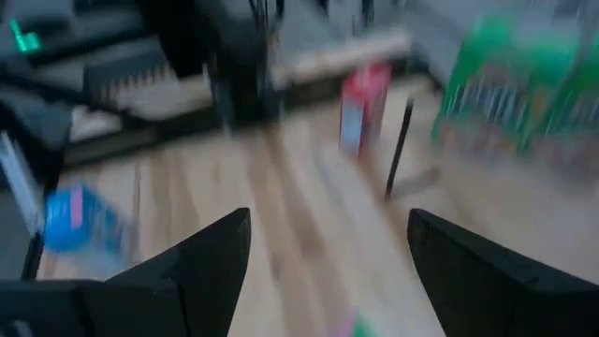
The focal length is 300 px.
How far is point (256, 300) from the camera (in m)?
0.385
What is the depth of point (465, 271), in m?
0.074
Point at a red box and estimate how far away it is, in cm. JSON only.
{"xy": [367, 82], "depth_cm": 43.9}
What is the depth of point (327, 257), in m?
0.413
